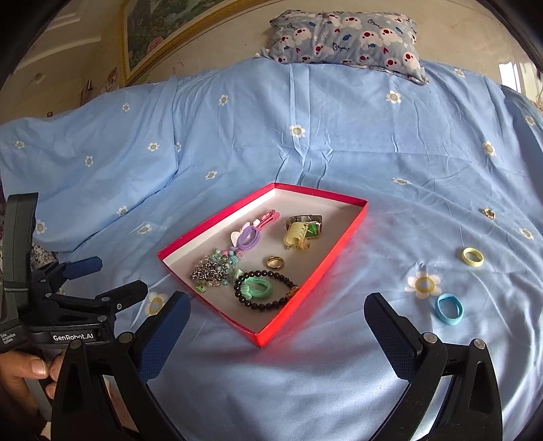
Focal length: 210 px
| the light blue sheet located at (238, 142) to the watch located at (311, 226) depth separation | 352 millimeters |
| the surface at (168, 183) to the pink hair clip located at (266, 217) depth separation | 402 millimeters |
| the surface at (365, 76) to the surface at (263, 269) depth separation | 197 millimeters |
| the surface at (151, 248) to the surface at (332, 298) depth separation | 182 millimeters |
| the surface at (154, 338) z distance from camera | 64 millimeters |
